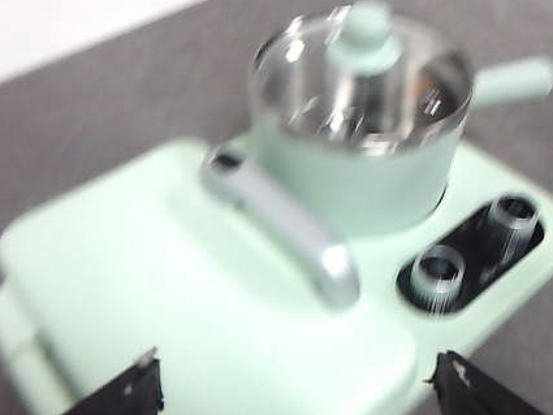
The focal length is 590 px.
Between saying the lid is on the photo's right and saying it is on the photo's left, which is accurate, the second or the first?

the first

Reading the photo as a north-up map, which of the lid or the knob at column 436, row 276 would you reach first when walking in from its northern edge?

the lid

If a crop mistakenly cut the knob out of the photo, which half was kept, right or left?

left

